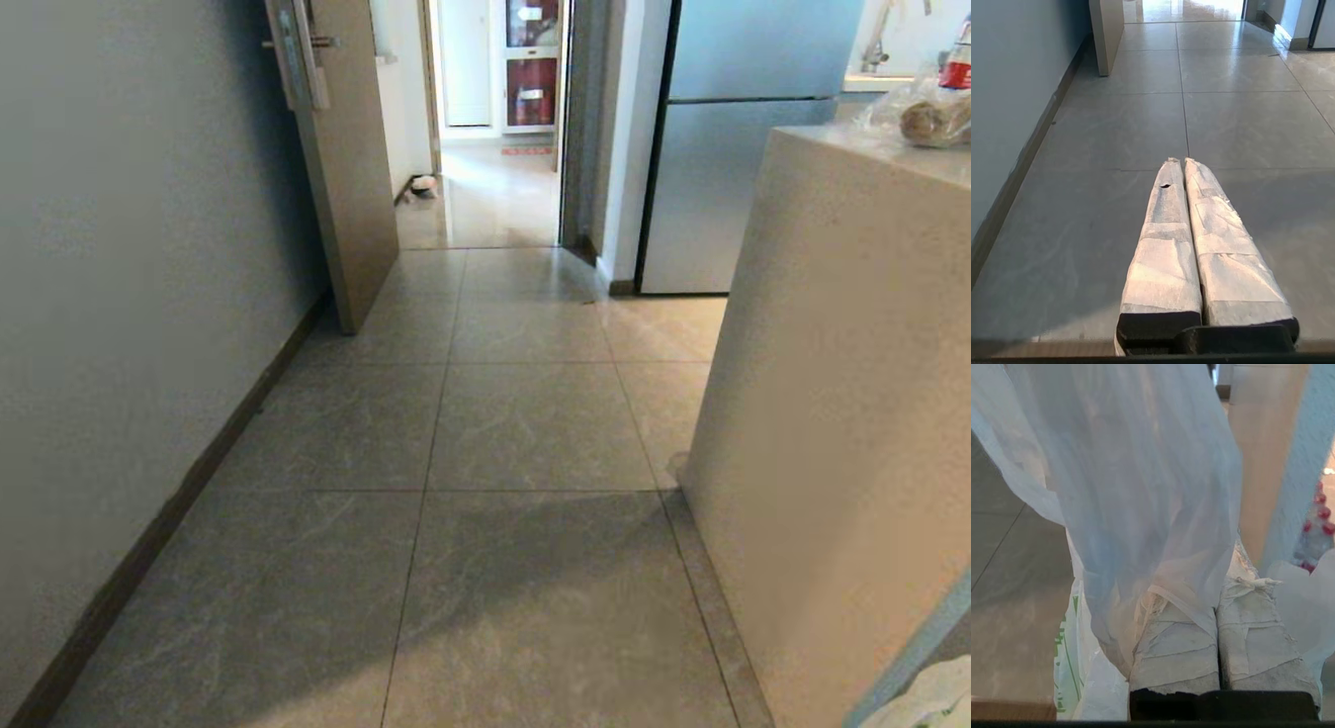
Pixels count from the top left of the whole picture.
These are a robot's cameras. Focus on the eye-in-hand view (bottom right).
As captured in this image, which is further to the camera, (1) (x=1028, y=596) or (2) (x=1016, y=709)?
(1) (x=1028, y=596)

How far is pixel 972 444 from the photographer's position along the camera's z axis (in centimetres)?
157.1

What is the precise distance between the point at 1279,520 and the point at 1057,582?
753mm

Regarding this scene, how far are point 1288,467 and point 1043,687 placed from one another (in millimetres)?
692

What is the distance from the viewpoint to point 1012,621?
88.4 centimetres

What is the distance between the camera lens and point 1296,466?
303mm

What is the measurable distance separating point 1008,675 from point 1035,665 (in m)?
0.059

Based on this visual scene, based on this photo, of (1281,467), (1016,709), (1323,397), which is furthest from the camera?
(1016,709)

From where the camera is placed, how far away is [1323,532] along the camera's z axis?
2.678 feet

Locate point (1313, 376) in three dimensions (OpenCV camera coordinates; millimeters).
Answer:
(122, -129, 251)

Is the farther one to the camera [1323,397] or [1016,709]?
[1016,709]

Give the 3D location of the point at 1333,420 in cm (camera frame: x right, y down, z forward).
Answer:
(14.8, -10.3, 27.2)

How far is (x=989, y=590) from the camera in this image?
0.959 meters

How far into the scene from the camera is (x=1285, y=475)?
1.030 ft

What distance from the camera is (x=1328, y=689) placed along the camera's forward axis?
73.0 centimetres

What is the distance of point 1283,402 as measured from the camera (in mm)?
317

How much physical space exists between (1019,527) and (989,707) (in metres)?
0.593
